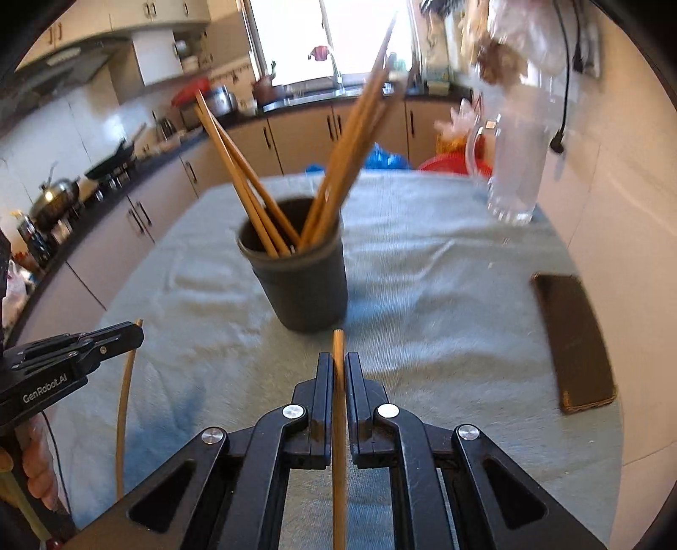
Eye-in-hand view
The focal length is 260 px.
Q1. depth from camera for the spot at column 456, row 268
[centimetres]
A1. 26.8 cm

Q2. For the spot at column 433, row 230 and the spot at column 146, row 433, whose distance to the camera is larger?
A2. The spot at column 433, row 230

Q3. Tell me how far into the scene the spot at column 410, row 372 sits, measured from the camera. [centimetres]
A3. 20.1 cm

